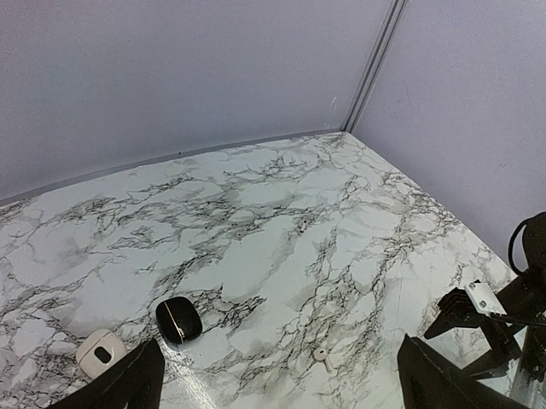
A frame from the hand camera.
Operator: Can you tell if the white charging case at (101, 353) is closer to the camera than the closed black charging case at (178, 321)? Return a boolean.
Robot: True
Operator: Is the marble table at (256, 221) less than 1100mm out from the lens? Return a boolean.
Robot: True
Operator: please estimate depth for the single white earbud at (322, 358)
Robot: 300mm
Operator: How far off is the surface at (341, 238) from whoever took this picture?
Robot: 471mm
